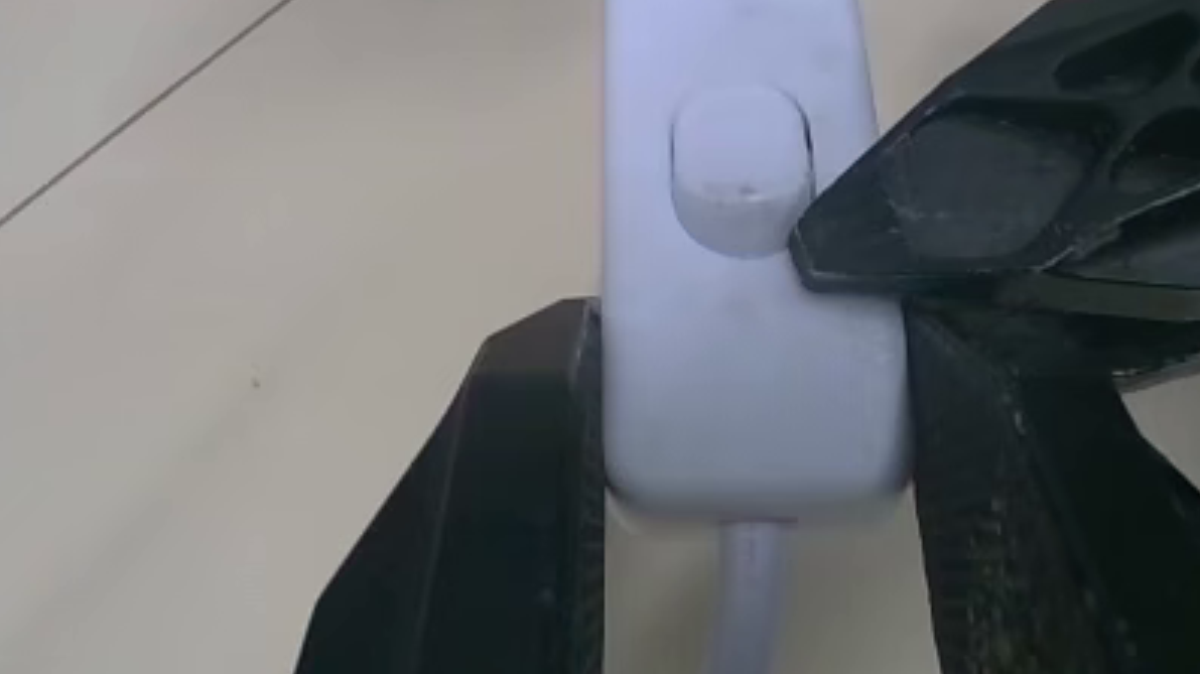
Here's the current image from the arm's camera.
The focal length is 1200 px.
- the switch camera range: 8.9 cm
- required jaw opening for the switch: 1.1 cm
